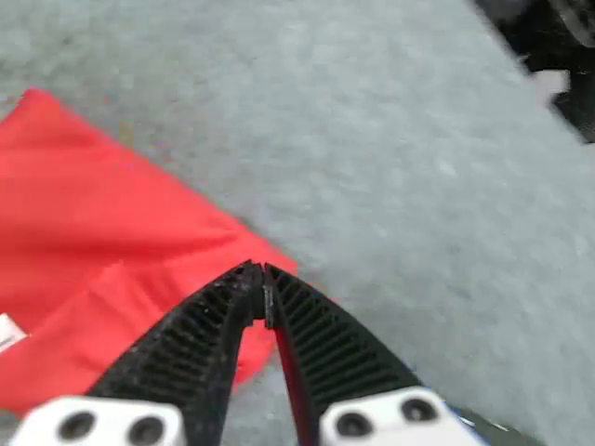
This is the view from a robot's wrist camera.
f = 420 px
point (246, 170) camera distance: 248 millimeters
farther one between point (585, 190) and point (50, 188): point (585, 190)
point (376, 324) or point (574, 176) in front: point (376, 324)
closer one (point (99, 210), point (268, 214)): point (99, 210)
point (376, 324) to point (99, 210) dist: 178 millimeters
